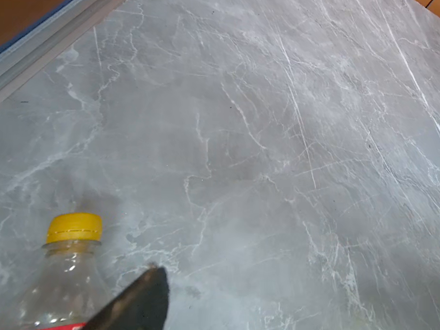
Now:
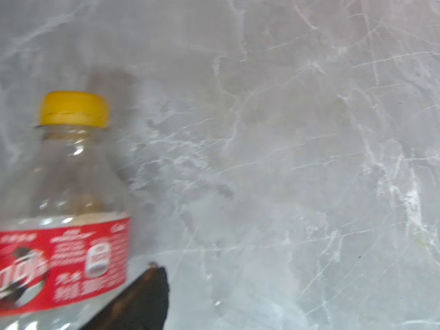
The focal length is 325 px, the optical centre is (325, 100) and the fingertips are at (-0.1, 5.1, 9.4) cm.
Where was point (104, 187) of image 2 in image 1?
[96, 293]
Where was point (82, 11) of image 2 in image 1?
[78, 148]
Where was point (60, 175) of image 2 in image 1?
[62, 284]
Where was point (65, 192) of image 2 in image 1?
[66, 299]
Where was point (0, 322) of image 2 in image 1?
out of view
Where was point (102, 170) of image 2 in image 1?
[94, 279]
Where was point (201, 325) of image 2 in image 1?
out of view
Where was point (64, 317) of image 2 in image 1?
out of view
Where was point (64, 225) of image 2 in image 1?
[71, 323]
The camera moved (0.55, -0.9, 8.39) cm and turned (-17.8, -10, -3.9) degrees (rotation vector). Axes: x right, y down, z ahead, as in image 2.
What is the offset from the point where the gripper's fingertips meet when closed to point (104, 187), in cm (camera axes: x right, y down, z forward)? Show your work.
Same point in image 1: (96, 293)
Lens distortion: small
Without the rotation = (96, 293) rotated by (17.8, 10, 3.9) degrees = (184, 153)
Shift in x = 184 - 104 = 80 px
Pixels from centre = 184 - 325 = -141 px
Depth = (focal length * move right - pixels from centre * move ahead) / shift = (325 * 0.55 - (-141) * 8.39) / 80 = (178.75 - (-1182.99)) / 80 = 1361.74 / 80 = 17.0 cm
Right of the camera: about -11.6 cm
Down from the camera: about 4.3 cm
From the fingertips = (right, down, depth) - fingertips = (-11.6, 4.3, 17.0) - (-0.1, 5.1, 9.4) = (-11.5, -0.8, 7.6) cm
Between the fingers? no
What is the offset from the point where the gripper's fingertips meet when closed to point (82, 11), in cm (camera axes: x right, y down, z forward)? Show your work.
Same point in image 1: (78, 148)
Lens distortion: small
Without the rotation = (78, 148) rotated by (17.8, 10, 3.9) degrees = (157, 33)
Shift in x = 157 - 82 = 75 px
Pixels from centre = 157 - 325 = -168 px
Depth = (focal length * move right - pixels from centre * move ahead) / shift = (325 * 0.55 - (-168) * 8.39) / 75 = (178.75 - (-1409.52)) / 75 = 1588.27 / 75 = 21.2 cm
Right of the camera: about -15.8 cm
Down from the camera: about -5.4 cm
From the fingertips = (right, down, depth) - fingertips = (-15.8, -5.4, 21.2) - (-0.1, 5.1, 9.4) = (-15.7, -10.5, 11.8) cm
Between the fingers? no
